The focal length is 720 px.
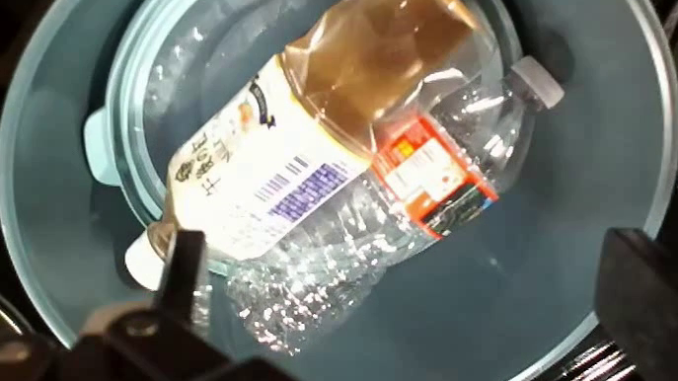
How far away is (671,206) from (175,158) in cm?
34.0

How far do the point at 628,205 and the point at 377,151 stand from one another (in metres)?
0.120

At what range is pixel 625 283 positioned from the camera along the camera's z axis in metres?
0.156

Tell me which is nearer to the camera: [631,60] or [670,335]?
[670,335]

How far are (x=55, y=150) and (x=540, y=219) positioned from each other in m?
0.257

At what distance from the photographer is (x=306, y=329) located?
1.359 ft

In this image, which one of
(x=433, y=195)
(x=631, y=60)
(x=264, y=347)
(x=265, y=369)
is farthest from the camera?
(x=264, y=347)

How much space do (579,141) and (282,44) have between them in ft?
0.521

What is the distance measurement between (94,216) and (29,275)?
61 mm

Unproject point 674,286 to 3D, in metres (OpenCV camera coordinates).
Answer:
(0.061, 0.018, 0.139)

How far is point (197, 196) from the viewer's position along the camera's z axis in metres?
0.341

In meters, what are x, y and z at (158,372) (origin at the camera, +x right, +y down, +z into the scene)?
(-0.026, 0.026, 0.102)

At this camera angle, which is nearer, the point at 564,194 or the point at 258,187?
the point at 258,187

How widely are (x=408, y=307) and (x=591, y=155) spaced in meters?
0.141

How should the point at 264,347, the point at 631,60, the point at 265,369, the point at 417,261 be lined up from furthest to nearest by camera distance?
the point at 417,261 > the point at 264,347 > the point at 631,60 > the point at 265,369

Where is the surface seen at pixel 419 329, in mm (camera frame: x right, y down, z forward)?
(47, 83, 440)

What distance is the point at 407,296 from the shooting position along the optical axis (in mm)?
447

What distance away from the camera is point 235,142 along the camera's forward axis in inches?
13.25

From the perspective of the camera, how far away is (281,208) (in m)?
0.349

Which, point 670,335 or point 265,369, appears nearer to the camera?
point 265,369

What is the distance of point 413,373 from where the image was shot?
42.6cm

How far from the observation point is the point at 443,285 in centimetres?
44.8

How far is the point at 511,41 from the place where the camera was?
375mm
